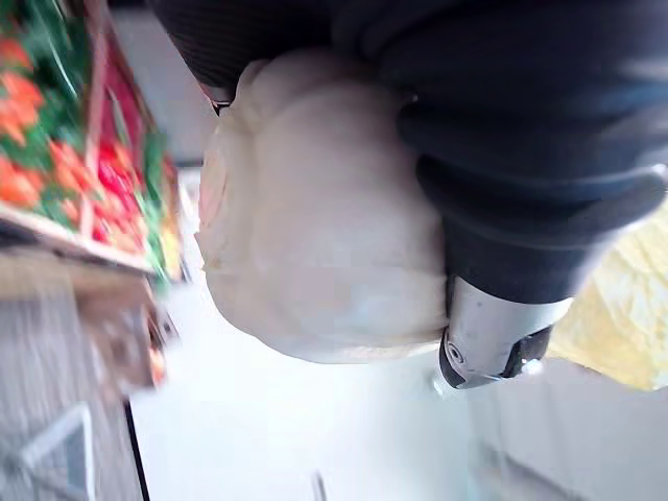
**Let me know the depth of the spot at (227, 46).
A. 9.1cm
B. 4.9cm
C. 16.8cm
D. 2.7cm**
A

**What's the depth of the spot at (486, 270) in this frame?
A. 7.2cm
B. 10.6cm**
A

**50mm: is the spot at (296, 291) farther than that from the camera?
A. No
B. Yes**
B

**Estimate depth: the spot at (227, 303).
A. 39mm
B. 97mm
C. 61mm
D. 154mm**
B

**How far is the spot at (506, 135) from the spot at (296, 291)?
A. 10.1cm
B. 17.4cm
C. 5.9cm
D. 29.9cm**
C

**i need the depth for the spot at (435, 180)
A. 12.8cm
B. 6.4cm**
B

